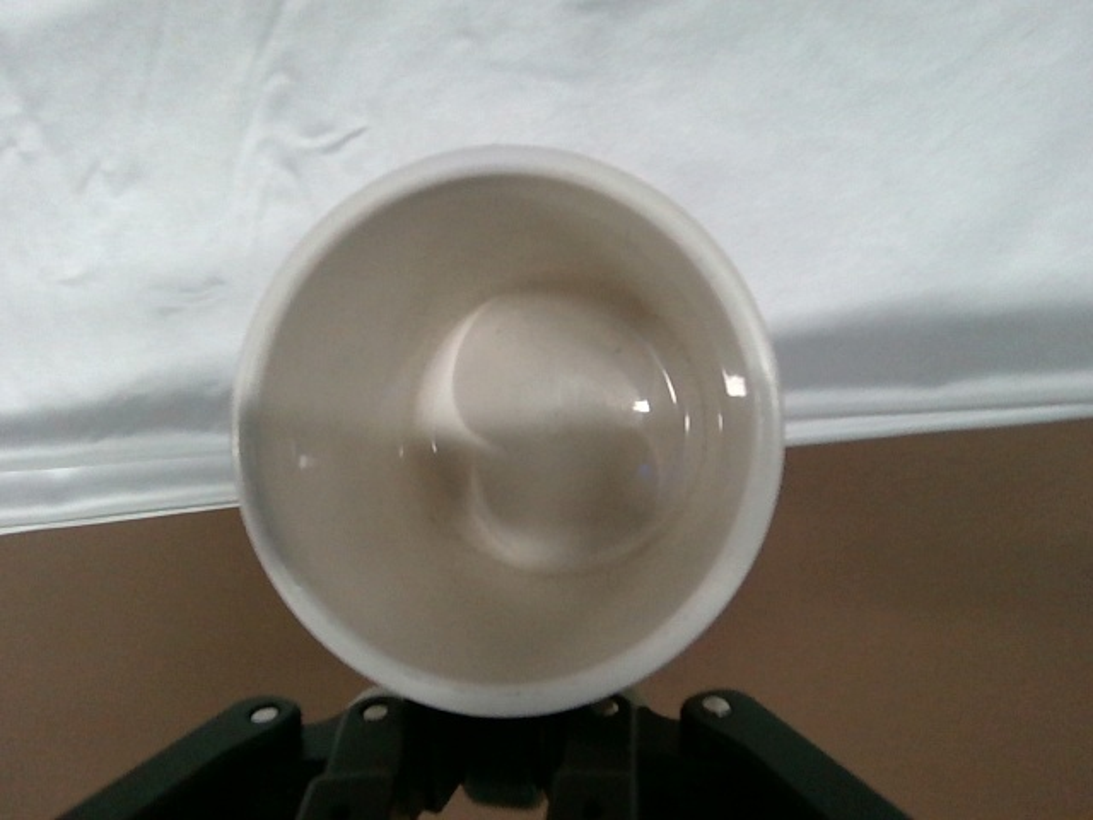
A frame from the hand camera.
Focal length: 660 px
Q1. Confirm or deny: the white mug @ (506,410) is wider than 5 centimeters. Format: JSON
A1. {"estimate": true}

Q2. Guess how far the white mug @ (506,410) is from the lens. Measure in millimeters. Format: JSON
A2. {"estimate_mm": 181}

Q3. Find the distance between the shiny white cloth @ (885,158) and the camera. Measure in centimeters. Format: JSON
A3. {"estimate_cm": 27.6}

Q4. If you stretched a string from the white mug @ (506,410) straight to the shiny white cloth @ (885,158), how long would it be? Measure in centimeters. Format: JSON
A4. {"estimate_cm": 21.0}

